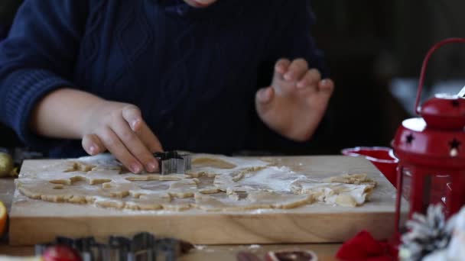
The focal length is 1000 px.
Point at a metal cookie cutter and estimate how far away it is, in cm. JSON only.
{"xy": [173, 162], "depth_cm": 104.2}
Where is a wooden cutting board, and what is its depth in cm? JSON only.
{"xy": [217, 223], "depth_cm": 90.5}
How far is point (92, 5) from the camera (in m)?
1.229
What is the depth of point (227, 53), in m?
1.277
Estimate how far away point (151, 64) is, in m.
1.249
